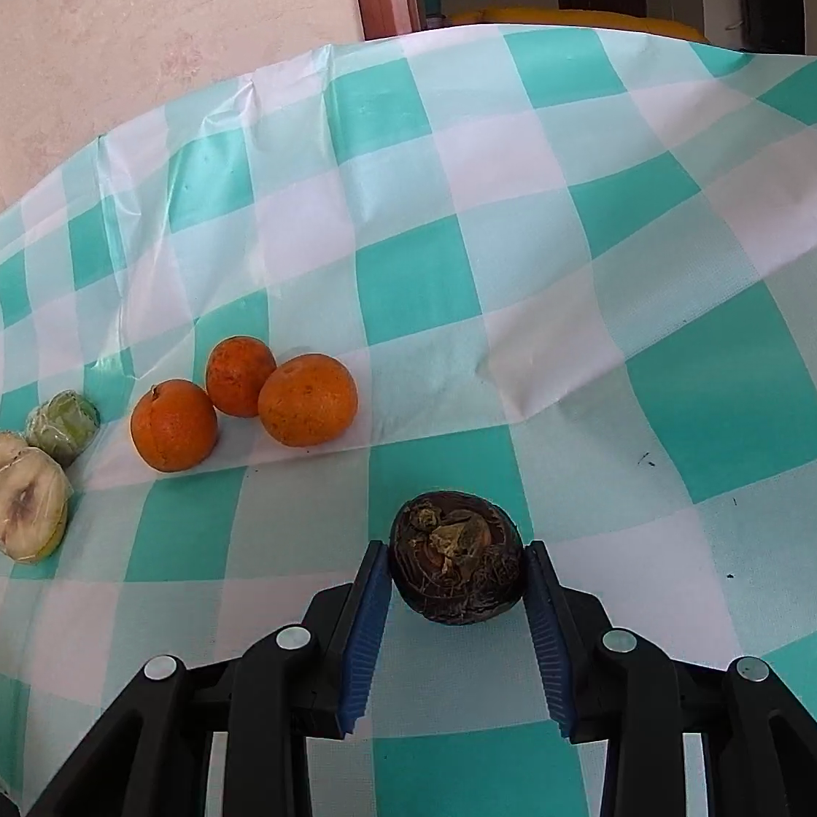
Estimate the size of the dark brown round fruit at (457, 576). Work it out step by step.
Real size ≈ 3.6 cm
Edge pixels: (451, 491), (461, 624)
Apparent size = √((461 − 451)² + (624 − 491)²) = 133 px
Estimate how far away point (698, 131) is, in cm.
15.2
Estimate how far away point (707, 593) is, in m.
0.123
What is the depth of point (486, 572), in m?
0.108
